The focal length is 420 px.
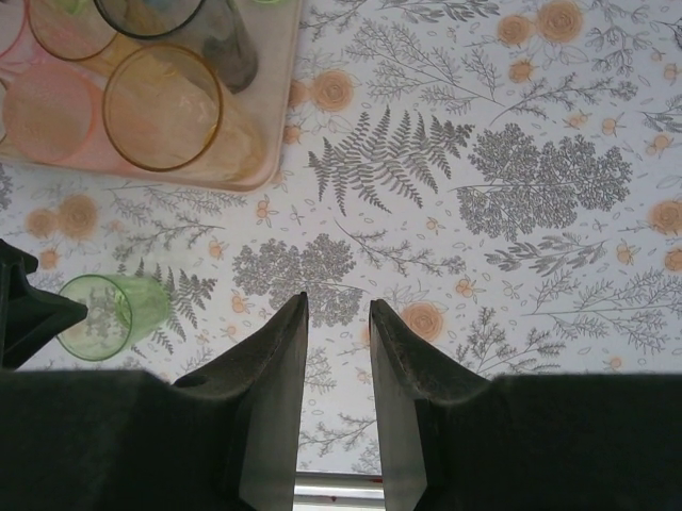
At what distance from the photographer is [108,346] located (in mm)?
387

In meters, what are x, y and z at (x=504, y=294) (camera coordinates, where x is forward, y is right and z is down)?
(0.389, 0.150, 0.038)

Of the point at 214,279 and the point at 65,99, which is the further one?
the point at 214,279

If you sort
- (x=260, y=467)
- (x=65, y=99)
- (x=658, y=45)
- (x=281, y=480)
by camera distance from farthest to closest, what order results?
1. (x=658, y=45)
2. (x=65, y=99)
3. (x=281, y=480)
4. (x=260, y=467)

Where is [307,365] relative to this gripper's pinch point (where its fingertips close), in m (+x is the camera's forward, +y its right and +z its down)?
(0.260, -0.033, 0.090)

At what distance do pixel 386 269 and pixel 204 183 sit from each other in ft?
0.649

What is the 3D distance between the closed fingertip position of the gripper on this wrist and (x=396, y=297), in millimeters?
257

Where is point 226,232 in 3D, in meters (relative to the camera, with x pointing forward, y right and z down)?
(0.415, -0.115, -0.021)

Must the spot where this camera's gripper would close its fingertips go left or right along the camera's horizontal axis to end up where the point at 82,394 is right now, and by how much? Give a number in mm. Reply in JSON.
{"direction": "left", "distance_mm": 20}

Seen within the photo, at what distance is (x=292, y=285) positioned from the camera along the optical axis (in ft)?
1.343

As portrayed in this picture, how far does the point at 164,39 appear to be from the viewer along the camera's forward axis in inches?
10.63

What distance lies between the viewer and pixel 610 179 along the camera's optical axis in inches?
14.85

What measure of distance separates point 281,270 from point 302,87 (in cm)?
17.9

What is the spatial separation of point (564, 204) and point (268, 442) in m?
0.385

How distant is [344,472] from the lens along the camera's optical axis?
16.08 inches

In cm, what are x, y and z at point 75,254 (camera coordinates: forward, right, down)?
(43.2, -27.9, 0.1)

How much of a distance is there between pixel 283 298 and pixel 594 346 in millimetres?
293

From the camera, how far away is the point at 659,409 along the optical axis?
1.32 inches

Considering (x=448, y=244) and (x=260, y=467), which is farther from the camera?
(x=448, y=244)

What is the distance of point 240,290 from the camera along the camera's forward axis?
415 mm

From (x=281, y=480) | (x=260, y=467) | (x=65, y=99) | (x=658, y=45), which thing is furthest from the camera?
(x=658, y=45)

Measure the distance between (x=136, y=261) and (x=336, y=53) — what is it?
0.939 feet

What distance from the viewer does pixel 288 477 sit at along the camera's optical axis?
10.0 cm

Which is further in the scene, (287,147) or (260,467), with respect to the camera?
(287,147)

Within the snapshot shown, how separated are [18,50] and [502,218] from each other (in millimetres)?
449

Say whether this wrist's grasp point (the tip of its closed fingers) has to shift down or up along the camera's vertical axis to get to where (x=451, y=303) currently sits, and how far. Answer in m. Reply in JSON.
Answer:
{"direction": "down", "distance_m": 0.028}

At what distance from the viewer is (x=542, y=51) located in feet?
1.249
